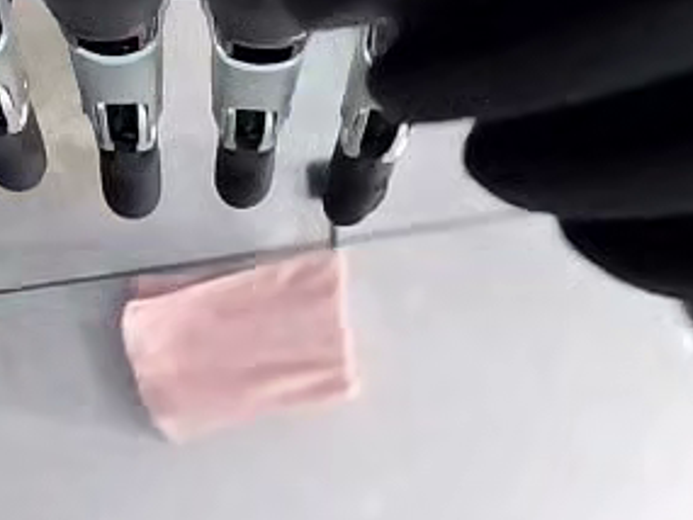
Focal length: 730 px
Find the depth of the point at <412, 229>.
Its depth is about 108.7 centimeters.
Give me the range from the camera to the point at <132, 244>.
That's 109.5 centimeters.
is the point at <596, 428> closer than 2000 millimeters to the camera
Yep
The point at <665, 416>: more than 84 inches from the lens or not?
Nope
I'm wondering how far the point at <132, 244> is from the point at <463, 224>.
Around 49.3 centimeters.
